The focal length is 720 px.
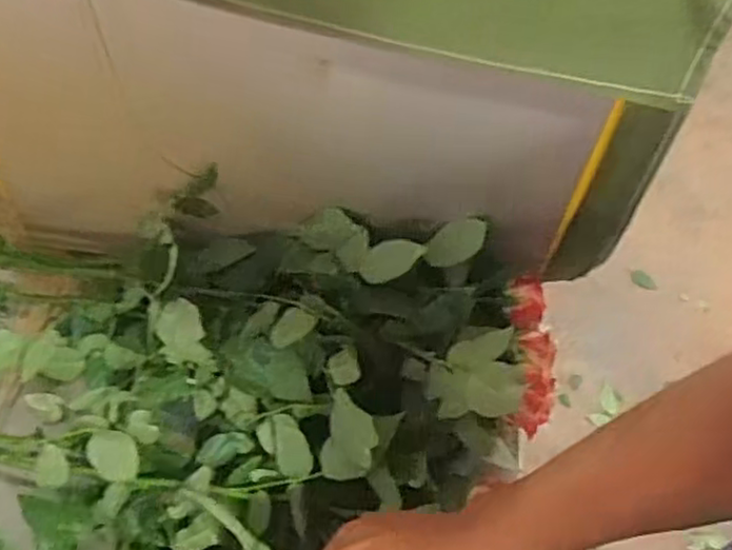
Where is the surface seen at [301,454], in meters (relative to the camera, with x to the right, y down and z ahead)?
(-0.048, 0.135, 0.553)

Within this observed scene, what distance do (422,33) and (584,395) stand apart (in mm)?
1176

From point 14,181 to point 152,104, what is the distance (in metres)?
0.16

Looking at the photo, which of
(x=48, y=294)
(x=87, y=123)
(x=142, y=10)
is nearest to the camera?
(x=142, y=10)

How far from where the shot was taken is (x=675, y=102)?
0.43m

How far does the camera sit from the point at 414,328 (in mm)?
596

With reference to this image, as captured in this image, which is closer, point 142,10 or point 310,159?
point 142,10

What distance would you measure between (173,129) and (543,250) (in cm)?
32.8

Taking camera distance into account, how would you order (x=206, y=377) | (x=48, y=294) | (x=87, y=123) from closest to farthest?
(x=87, y=123) → (x=206, y=377) → (x=48, y=294)

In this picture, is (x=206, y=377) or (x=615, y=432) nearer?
(x=615, y=432)

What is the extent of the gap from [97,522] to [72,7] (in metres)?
0.37

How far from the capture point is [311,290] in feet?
2.02

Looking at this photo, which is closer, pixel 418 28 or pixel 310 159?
pixel 418 28

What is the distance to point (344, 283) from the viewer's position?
0.61 m

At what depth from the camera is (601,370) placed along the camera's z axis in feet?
5.08

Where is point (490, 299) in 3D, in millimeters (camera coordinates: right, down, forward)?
(110, 21, 633)

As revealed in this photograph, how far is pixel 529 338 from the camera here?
2.040 feet

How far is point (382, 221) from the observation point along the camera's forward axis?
2.096ft

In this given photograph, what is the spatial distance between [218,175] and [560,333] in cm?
114.3

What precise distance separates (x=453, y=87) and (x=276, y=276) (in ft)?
0.76

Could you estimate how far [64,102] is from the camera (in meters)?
0.55

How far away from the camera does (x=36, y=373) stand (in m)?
0.64

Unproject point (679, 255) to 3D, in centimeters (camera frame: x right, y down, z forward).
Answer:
(73.8, -4.8, 166.4)
